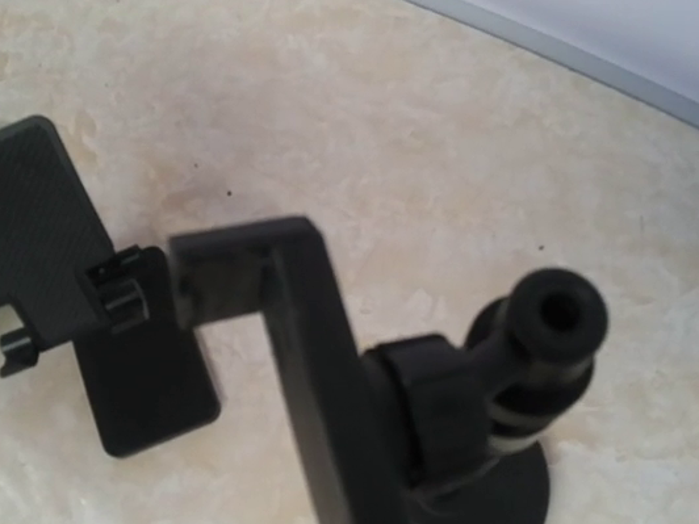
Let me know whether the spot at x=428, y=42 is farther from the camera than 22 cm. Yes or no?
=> Yes
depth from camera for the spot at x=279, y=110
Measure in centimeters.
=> 44.1 cm, roughly.
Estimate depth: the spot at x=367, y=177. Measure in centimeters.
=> Around 41.9 cm.
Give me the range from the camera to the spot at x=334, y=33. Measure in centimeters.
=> I'd say 46.4 cm.
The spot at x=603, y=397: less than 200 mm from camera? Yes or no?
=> No
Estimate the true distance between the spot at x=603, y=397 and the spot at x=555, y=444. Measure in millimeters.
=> Around 39 mm.
